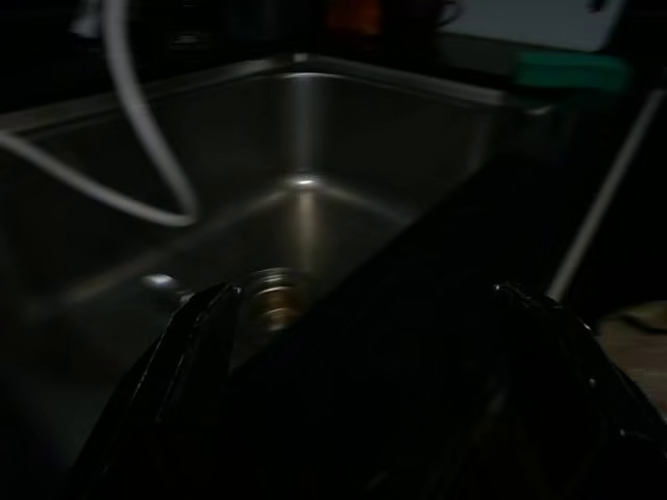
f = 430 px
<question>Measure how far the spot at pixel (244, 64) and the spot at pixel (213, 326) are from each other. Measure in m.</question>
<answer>Approximately 0.588 m.</answer>
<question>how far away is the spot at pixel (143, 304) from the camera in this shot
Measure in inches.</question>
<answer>Approximately 19.4 in.</answer>
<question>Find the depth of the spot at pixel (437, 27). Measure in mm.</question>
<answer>Approximately 722 mm.</answer>
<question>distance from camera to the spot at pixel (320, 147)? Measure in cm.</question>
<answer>Approximately 67.2 cm.</answer>
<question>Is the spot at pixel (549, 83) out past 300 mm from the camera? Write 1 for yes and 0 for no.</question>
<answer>1</answer>
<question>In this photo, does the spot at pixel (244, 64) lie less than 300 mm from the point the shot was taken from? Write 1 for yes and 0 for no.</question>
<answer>0</answer>
